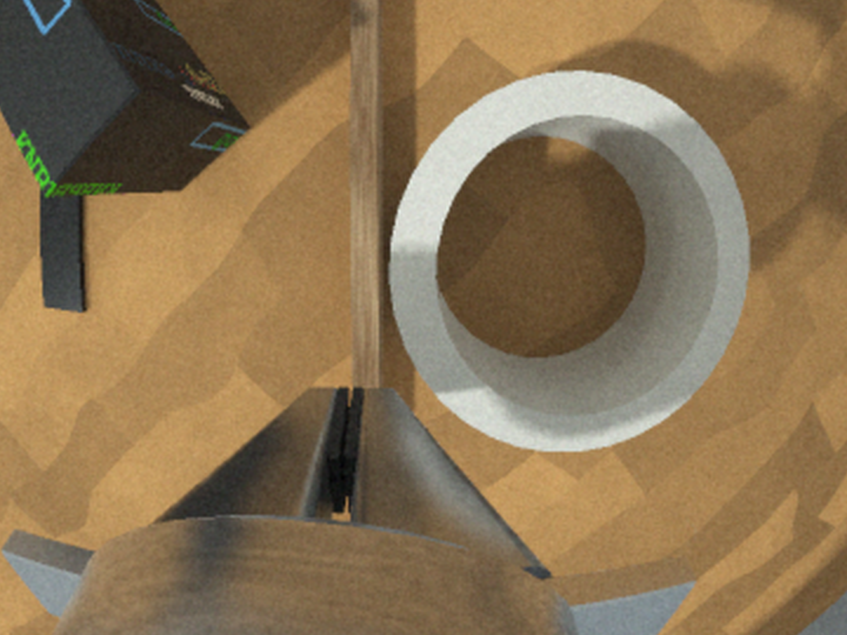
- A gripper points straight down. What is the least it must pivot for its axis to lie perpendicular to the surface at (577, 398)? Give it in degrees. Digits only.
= 90
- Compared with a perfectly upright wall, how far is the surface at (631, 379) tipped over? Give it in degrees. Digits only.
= 0
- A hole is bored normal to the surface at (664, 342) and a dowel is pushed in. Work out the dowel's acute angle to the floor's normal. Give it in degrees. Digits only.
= 90
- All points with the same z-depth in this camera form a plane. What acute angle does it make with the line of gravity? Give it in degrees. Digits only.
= 76
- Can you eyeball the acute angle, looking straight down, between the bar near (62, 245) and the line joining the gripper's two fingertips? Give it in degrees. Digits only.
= 86
